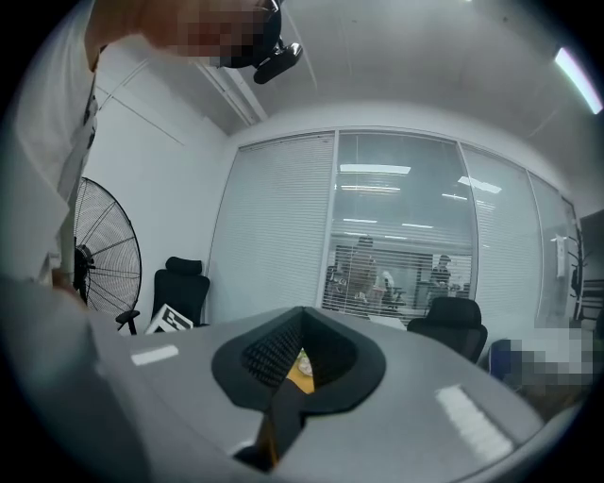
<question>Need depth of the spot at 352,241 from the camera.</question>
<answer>89.6 cm</answer>
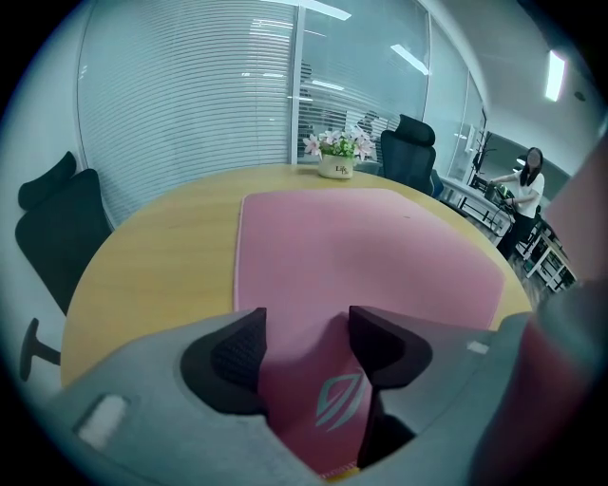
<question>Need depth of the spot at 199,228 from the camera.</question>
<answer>20.3 cm</answer>
